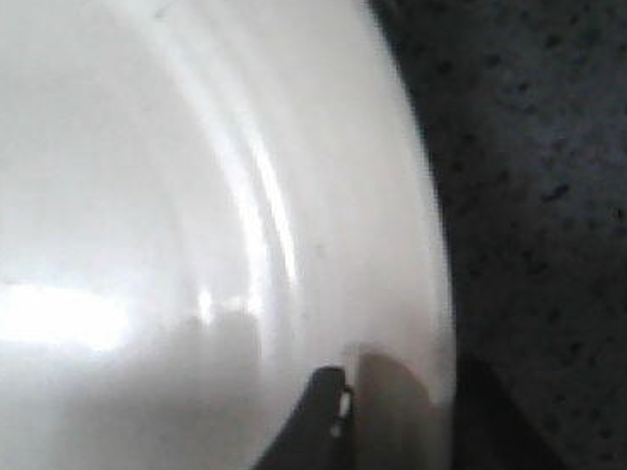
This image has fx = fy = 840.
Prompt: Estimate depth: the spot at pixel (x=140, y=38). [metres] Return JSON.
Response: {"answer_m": 0.125}

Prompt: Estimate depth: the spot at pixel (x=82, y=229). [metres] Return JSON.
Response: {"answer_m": 0.131}

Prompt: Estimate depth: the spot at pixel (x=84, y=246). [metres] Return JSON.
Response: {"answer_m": 0.131}

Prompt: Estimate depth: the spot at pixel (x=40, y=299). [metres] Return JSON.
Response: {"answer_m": 0.133}

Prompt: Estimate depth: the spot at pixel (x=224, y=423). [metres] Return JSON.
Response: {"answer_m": 0.131}

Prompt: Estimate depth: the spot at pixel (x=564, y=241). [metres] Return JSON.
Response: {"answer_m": 0.131}

